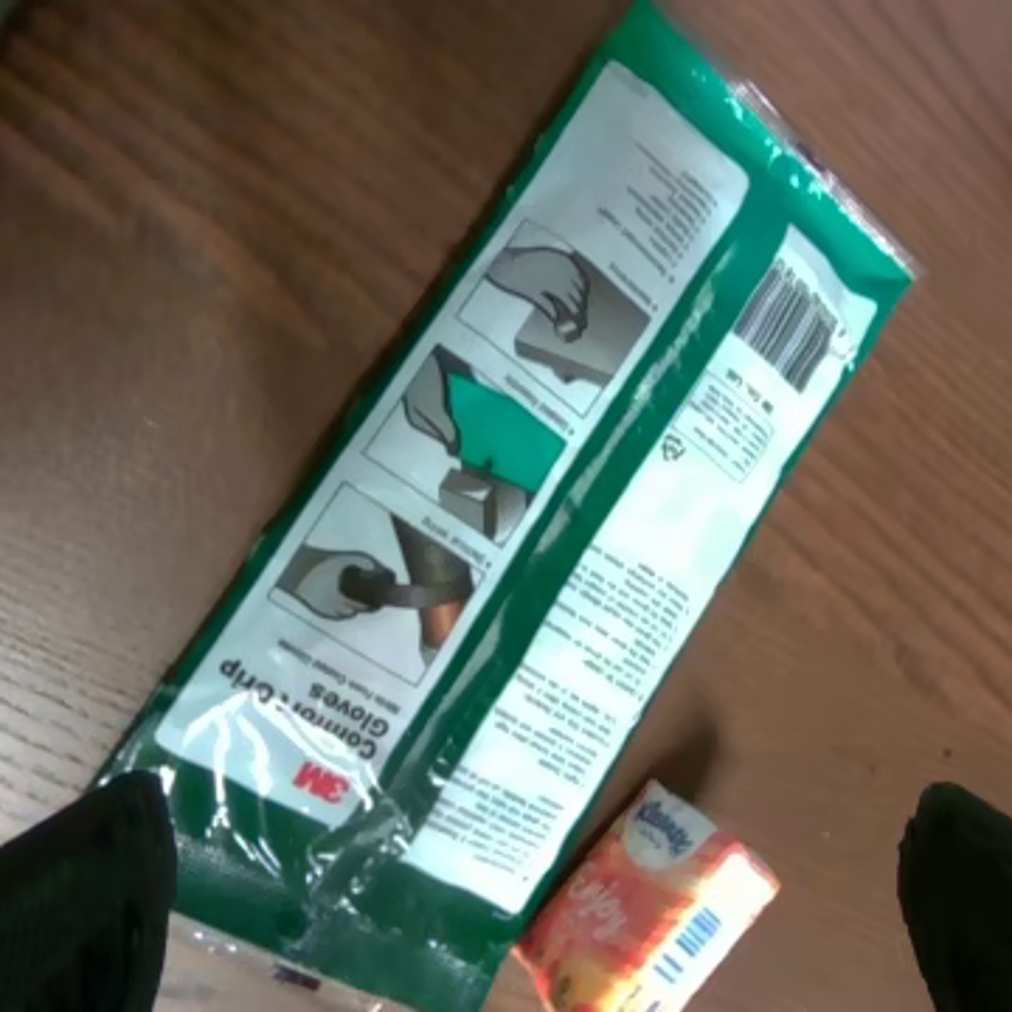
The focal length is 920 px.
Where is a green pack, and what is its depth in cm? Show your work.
Pixel: (383, 726)
Edges: (256, 943), (777, 125)
Size in pixels = √((777 - 256)² + (943 - 125)²) = 970 px
Actual size ≈ 30.4 cm
Distance = focal length · actual size / size in pixels = 920 · 30.4 / 970 = 28.8 cm
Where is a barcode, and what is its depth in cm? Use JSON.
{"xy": [791, 324], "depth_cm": 30.8}
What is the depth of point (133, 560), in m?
0.249
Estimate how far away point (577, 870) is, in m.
0.302
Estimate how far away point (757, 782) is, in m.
0.334
